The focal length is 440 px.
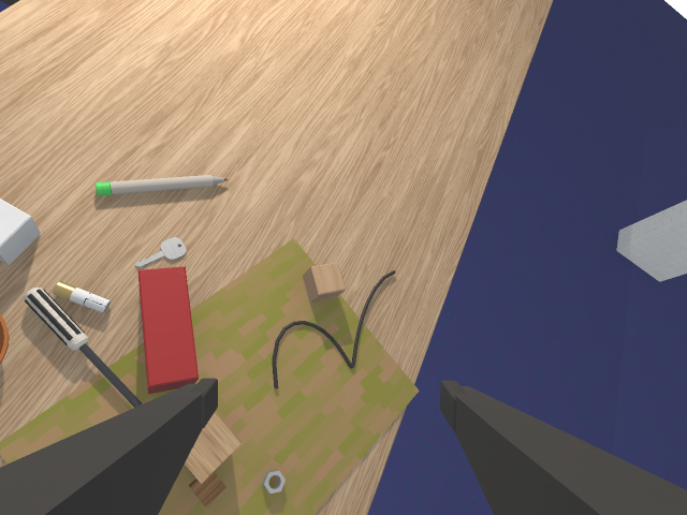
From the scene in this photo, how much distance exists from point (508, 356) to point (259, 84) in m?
1.49

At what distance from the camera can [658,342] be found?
82.87 inches

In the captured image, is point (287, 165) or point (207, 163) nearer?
point (207, 163)

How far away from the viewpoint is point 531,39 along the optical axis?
3.169ft

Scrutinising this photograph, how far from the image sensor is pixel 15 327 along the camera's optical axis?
1.375 feet

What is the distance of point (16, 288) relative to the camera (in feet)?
1.42

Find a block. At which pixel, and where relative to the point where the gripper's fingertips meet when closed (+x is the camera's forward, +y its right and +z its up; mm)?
[166, 328], offset (268, -158, -23)

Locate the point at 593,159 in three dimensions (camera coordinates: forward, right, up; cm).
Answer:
(245.1, 138.7, 54.6)

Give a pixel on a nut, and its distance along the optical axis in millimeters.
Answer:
(278, 486), 446 millimeters

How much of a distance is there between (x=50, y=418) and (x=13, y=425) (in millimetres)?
29

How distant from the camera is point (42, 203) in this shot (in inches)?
18.41

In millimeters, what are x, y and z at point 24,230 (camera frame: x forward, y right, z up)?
(423, -306, 26)

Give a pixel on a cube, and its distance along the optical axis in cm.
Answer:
[323,282], 51.7 cm

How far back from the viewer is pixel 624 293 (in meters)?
2.14

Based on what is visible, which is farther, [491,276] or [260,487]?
[491,276]

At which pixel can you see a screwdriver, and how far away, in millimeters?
[72,335], 417 millimeters

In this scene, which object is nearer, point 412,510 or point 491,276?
point 412,510

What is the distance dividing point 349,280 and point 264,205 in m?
0.15

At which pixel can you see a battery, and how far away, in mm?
[82, 297], 437 mm

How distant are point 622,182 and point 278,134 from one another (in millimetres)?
2501

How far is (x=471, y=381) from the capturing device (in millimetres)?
1630

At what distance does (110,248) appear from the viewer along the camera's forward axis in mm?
477
